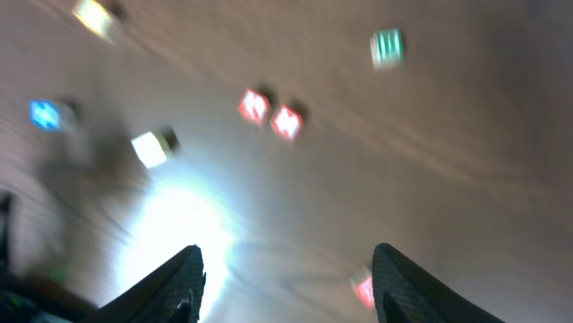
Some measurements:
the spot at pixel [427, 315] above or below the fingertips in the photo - below
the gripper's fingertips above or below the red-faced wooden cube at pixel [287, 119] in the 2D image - below
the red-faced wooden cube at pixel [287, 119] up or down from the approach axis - down
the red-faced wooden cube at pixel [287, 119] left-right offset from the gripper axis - right: 0.003 m
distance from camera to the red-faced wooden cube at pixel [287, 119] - 0.374 m
